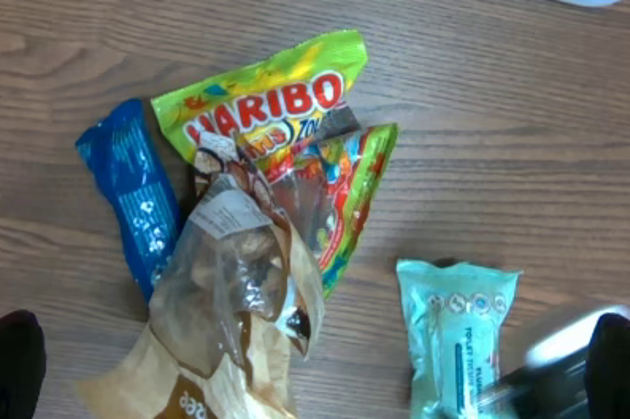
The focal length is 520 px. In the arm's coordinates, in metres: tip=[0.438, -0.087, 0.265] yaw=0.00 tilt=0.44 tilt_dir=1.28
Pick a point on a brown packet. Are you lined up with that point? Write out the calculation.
Brown packet: pixel (195, 389)
Going straight down, the gripper lands at: (259, 209)
Offset right in the image ~ -0.034 m
Offset up in the image ~ -0.094 m
Image right, in the arm's axes = (cos(yaw), sin(yaw)) = (cos(0.00), sin(0.00)) = (1.000, 0.000)
Image up, in the arm's axes = (-sin(yaw), cos(yaw)) = (0.000, 1.000)
Move = offset right * image right + offset up * image up = -0.034 * (1.000, 0.000) + (-0.094) * (0.000, 1.000) = (-0.034, -0.094) m
Target = tip + move = (0.438, -0.087) + (-0.034, -0.094) = (0.404, -0.181) m
Length of the move = sqrt((-0.034)**2 + (-0.094)**2) = 0.100 m
Lined up (within 0.02 m)? 0.100 >= 0.02, so no
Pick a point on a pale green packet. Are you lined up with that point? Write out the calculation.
Pale green packet: pixel (459, 295)
Going straight down, the gripper lands at: (259, 209)
Offset right in the image ~ 0.139 m
Offset up in the image ~ -0.066 m
Image right, in the arm's axes = (cos(yaw), sin(yaw)) = (cos(0.00), sin(0.00)) = (1.000, 0.000)
Image up, in the arm's axes = (-sin(yaw), cos(yaw)) = (0.000, 1.000)
Move = offset right * image right + offset up * image up = 0.139 * (1.000, 0.000) + (-0.066) * (0.000, 1.000) = (0.139, -0.066) m
Target = tip + move = (0.438, -0.087) + (0.139, -0.066) = (0.577, -0.153) m
Length of the move = sqrt(0.139**2 + (-0.066)**2) = 0.154 m
Lined up (within 0.02 m)? 0.154 >= 0.02, so no
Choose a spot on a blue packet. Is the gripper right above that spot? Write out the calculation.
Blue packet: pixel (113, 143)
Going straight down, the gripper lands at: (259, 209)
Offset right in the image ~ -0.085 m
Offset up in the image ~ 0.037 m
Image right, in the arm's axes = (cos(yaw), sin(yaw)) = (cos(0.00), sin(0.00)) = (1.000, 0.000)
Image up, in the arm's axes = (-sin(yaw), cos(yaw)) = (0.000, 1.000)
Move = offset right * image right + offset up * image up = -0.085 * (1.000, 0.000) + 0.037 * (0.000, 1.000) = (-0.085, 0.037) m
Target = tip + move = (0.438, -0.087) + (-0.085, 0.037) = (0.353, -0.050) m
Length of the move = sqrt((-0.085)**2 + 0.037**2) = 0.093 m
Lined up (within 0.02 m)? 0.093 >= 0.02, so no
